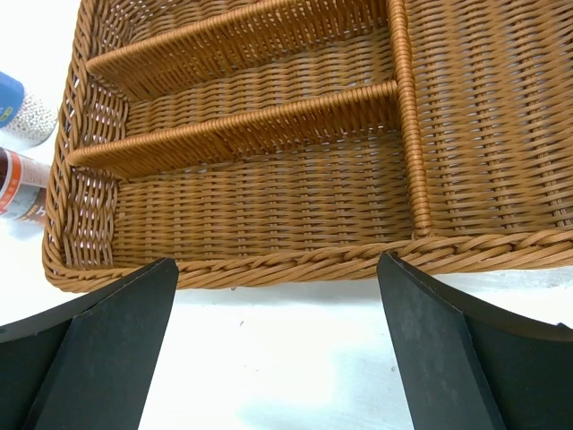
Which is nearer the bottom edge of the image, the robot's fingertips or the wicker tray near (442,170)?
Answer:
the robot's fingertips
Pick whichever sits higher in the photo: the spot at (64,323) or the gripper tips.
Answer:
the gripper tips
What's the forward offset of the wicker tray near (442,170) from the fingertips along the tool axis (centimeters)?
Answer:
8.6
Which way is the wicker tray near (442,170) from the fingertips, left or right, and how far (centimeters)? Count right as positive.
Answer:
+10.4
